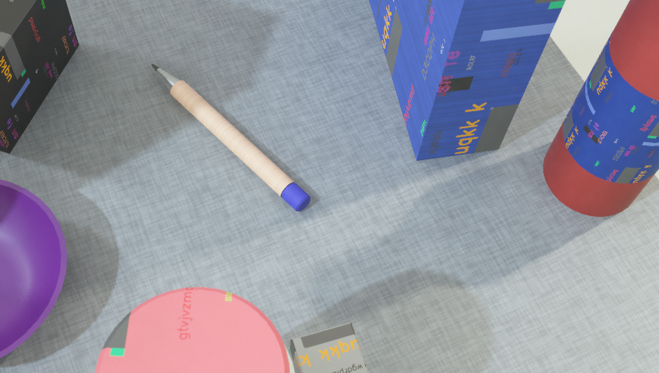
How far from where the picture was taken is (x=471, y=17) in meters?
0.400

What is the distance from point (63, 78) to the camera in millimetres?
525

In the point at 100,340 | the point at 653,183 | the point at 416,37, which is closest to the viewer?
the point at 100,340

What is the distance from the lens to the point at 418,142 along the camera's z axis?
500 mm

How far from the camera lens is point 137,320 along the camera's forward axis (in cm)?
30.0

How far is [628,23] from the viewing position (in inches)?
15.50

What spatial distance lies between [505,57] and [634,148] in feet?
0.272

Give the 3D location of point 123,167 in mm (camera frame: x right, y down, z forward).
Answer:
(-123, -11, 495)

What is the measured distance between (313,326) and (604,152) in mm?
184

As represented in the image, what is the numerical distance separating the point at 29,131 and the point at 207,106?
0.355 ft

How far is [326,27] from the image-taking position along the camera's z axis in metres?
0.561

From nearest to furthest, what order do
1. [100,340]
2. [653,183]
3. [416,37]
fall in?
[100,340] < [416,37] < [653,183]

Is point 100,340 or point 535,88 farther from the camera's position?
point 535,88

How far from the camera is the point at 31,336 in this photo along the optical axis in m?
0.439

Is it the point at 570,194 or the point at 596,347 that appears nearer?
the point at 596,347

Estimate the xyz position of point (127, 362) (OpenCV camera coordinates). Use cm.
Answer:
(-7.1, 6.2, 29.2)

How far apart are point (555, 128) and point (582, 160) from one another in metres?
0.069

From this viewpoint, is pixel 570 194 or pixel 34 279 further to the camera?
pixel 570 194

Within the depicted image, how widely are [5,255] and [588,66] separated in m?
1.436

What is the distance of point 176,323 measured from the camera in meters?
0.301

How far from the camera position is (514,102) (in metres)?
0.474

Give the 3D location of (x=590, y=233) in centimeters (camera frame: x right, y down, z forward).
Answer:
(15.5, 2.8, 49.4)

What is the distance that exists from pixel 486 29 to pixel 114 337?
0.764 feet
